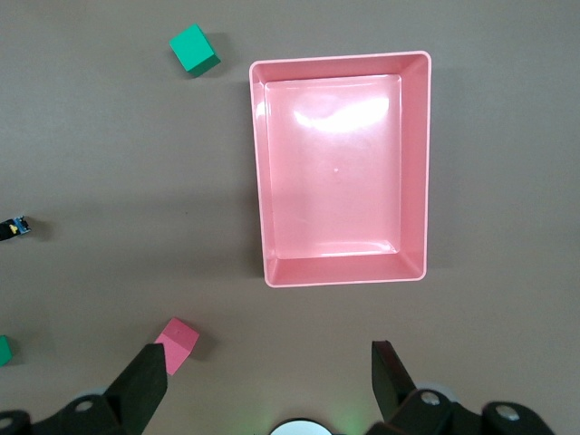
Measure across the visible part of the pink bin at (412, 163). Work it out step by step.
Actual span ≈ 32.5 cm
Opposite edges: (339, 57), (352, 282)
Span in the image = √((352 − 339)² + (282 − 57)²) = 225 px
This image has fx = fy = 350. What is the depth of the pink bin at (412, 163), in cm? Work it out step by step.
Depth = focal length × actual span / span in the image = 350 × 32.5 / 225 = 50.6 cm
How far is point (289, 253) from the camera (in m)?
0.623
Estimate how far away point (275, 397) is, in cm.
69.1
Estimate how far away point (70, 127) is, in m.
0.578
